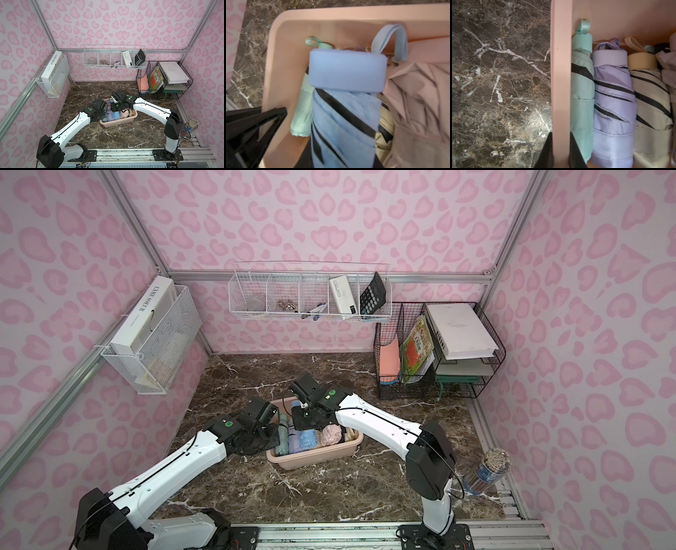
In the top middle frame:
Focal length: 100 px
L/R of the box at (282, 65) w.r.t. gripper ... Left
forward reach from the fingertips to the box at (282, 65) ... 3 in
